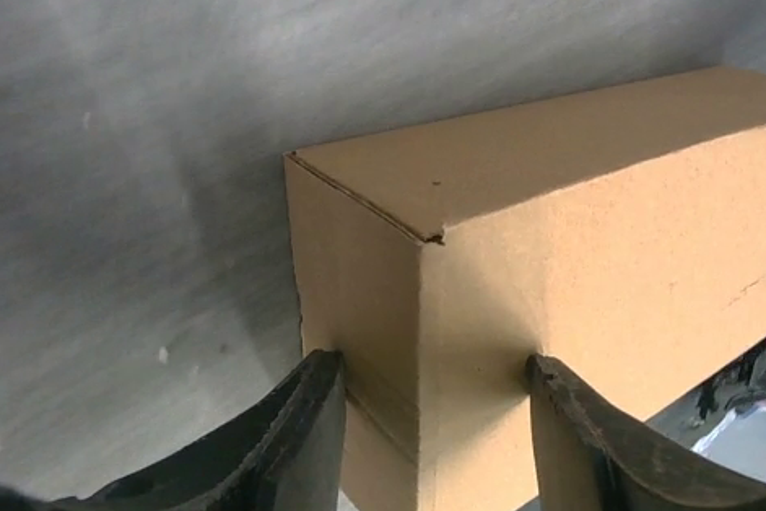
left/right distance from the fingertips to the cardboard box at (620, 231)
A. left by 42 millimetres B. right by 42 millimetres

B.

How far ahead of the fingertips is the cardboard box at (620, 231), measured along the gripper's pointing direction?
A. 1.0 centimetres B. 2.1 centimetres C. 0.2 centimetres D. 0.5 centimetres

B.

